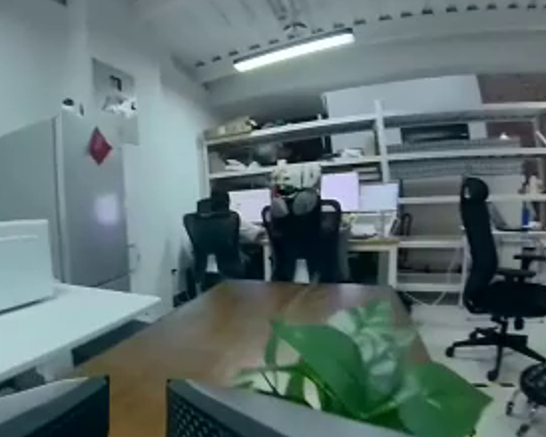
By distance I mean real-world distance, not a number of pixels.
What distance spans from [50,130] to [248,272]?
2.018 meters

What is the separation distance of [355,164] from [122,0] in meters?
2.628

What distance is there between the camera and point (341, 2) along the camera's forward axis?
2.745 metres

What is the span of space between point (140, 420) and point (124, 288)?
1284 millimetres

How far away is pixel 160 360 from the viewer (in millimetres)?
485

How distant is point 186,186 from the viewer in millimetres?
3145

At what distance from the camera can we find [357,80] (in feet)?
12.012

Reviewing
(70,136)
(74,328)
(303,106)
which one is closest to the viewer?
(74,328)

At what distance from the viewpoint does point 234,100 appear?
385.3 centimetres

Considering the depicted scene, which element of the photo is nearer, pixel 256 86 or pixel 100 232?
pixel 100 232

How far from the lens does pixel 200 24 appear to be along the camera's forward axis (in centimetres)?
274.3

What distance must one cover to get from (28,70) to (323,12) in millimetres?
2752

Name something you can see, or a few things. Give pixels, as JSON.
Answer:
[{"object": "plant", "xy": [373, 360]}]

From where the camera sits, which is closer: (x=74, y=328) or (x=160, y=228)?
(x=74, y=328)

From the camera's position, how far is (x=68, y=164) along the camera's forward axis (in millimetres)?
1052

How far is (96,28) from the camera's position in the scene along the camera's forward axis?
1722 millimetres

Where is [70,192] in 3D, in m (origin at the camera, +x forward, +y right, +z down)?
(1.060, -0.821, -0.123)

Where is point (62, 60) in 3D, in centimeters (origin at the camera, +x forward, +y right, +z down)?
(162.8, -134.9, -116.3)
